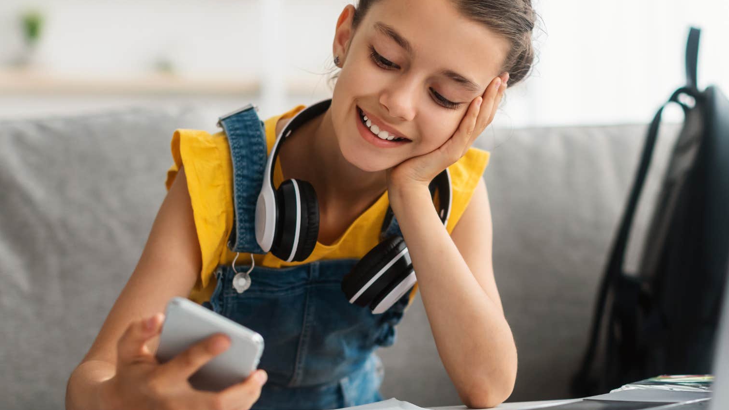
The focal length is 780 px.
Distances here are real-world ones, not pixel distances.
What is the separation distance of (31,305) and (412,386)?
2.15ft

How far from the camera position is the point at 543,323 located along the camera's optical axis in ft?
4.76

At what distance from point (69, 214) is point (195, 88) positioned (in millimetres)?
2143

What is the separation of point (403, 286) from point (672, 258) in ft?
2.20

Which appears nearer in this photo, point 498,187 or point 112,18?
point 498,187

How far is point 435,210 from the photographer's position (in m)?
0.98

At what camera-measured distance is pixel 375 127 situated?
0.96 meters

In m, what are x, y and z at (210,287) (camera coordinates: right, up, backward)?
(-0.21, -0.11, -1.09)

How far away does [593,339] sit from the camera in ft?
4.59

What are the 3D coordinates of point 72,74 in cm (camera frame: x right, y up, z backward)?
(-124, 55, -335)

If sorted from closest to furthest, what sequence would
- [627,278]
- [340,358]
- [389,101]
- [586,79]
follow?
[389,101], [340,358], [627,278], [586,79]

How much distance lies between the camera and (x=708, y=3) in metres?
2.81

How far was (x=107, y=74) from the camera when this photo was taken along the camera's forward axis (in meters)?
3.34

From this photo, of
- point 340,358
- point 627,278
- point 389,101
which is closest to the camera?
point 389,101

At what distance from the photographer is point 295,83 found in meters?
3.46

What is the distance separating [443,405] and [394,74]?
727mm

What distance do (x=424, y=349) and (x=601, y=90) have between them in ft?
6.86

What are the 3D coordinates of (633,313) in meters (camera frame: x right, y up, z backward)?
(0.50, -0.20, -1.42)

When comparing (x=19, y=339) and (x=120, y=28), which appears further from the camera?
(x=120, y=28)

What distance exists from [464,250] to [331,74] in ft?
1.13

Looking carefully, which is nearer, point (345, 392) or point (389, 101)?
point (389, 101)

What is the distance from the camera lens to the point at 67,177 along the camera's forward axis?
1334mm

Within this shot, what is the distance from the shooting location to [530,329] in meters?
1.44
